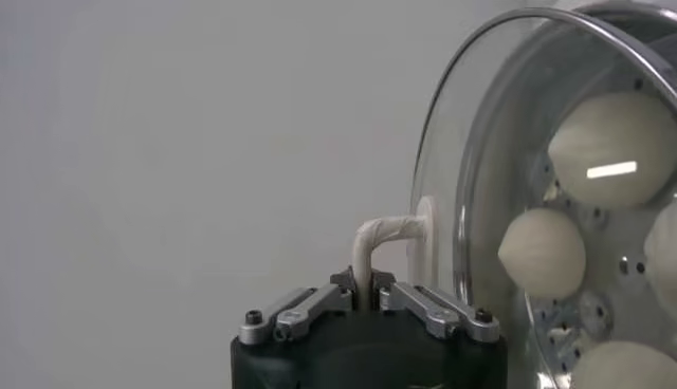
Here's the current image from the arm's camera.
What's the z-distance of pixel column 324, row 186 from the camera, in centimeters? 55 centimeters
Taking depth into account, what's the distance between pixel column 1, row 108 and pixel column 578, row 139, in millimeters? 752 millimeters
